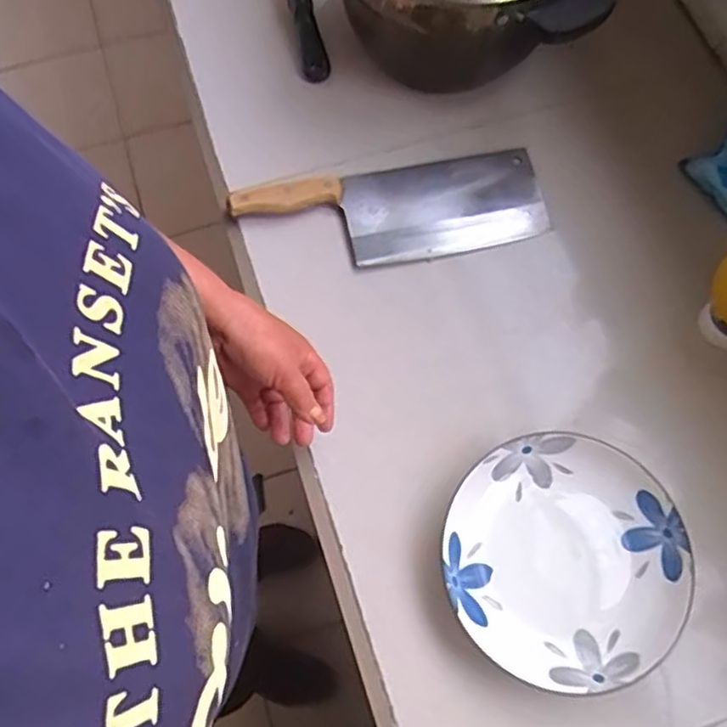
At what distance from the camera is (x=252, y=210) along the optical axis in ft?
2.259

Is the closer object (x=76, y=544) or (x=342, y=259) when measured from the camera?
(x=76, y=544)

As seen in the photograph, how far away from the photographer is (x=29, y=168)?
25.7cm

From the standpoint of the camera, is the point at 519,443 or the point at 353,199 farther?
the point at 353,199

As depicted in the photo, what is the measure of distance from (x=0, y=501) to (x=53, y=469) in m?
0.019

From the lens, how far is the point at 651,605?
54.8 cm

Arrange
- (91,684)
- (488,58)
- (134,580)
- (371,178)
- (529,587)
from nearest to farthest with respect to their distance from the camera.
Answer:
(91,684)
(134,580)
(529,587)
(488,58)
(371,178)

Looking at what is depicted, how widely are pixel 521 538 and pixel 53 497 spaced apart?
45.4 centimetres

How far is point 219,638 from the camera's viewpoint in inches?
9.61

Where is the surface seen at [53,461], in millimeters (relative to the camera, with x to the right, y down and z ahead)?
(-92, 29, 201)

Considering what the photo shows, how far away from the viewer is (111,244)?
272mm

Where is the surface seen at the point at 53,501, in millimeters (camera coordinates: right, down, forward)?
(-90, 40, 198)

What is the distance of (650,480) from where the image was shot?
57.3 cm

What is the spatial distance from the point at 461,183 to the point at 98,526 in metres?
0.583

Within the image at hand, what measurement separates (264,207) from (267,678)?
856mm

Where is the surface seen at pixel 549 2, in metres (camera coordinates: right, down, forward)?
(0.175, -0.339, 0.637)

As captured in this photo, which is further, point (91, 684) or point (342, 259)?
point (342, 259)

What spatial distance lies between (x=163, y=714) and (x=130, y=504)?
0.216 ft

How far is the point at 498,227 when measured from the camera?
691mm

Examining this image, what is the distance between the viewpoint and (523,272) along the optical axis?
0.688 m

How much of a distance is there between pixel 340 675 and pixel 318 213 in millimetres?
798

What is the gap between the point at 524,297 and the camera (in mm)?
680

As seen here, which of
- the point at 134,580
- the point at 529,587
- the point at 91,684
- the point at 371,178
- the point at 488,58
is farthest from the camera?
the point at 371,178
